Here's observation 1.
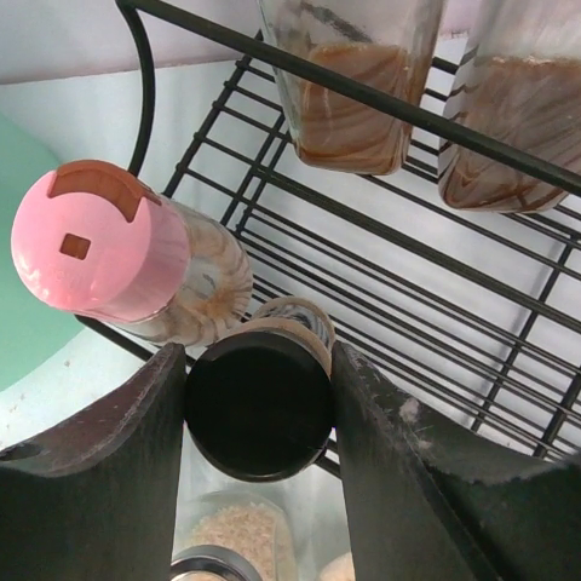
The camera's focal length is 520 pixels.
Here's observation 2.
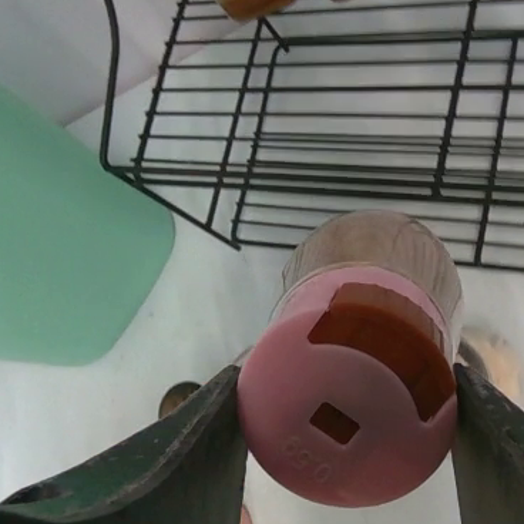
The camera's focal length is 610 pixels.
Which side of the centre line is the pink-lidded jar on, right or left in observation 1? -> Left
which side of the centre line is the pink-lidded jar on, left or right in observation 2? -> Right
